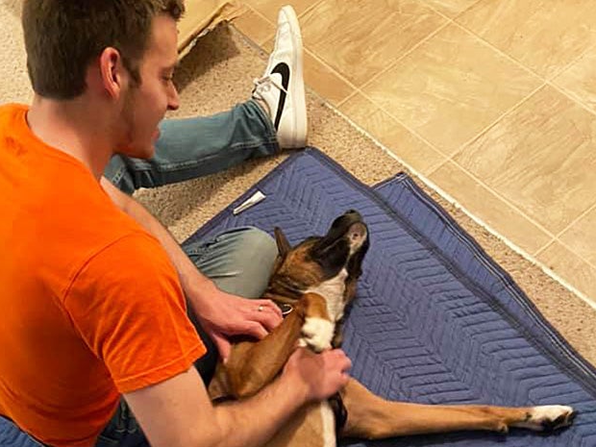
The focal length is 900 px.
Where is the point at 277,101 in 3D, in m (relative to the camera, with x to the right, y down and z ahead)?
(-0.05, -0.29, 2.11)

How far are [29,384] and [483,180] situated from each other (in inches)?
47.8

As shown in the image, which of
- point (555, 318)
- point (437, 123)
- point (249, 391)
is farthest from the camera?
point (437, 123)

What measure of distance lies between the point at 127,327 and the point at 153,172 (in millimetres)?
941

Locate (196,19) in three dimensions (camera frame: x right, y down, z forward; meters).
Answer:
(-0.26, -0.51, 2.26)

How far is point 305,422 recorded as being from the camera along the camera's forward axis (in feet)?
4.94

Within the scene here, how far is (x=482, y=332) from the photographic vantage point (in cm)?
179

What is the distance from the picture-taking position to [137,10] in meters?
1.05

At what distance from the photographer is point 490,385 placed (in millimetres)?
1718

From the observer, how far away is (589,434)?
1.64 metres

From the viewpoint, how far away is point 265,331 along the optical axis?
1.56m

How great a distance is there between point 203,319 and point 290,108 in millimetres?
730

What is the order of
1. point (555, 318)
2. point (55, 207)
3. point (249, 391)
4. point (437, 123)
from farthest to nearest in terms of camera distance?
point (437, 123), point (555, 318), point (249, 391), point (55, 207)

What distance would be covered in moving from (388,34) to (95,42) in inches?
56.2

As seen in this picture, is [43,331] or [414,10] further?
[414,10]

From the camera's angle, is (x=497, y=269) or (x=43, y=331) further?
(x=497, y=269)

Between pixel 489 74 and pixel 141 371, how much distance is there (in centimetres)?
147

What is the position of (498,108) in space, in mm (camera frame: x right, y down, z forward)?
(484, -278, 2171)

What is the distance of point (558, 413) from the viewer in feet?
5.34

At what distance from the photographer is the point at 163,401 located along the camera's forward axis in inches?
42.3

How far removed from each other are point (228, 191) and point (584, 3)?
1.07m

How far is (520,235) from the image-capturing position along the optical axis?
1961 millimetres

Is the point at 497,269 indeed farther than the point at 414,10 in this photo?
No
